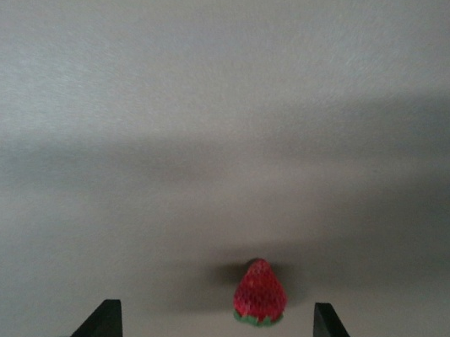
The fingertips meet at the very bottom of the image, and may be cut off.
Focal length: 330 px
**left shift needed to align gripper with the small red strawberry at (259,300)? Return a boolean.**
False

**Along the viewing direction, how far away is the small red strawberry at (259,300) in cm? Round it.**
Approx. 18 cm

